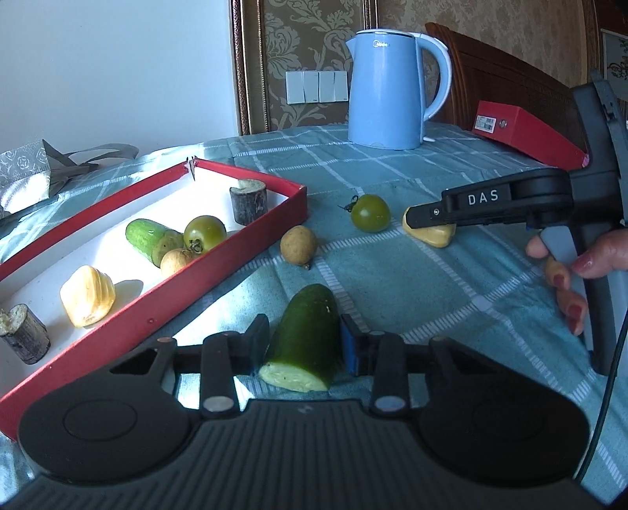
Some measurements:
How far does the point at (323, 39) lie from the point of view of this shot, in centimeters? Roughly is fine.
Somewhere near 62 centimeters.

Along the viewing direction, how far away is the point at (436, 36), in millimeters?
695 millimeters, roughly.

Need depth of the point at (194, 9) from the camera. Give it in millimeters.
Estimated at 496 millimeters.

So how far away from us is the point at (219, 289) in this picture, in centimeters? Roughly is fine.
The point at (219, 289) sits about 20 centimeters away.

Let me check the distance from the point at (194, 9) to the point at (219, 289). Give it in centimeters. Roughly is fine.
Approximately 72 centimeters.

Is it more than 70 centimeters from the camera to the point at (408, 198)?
no

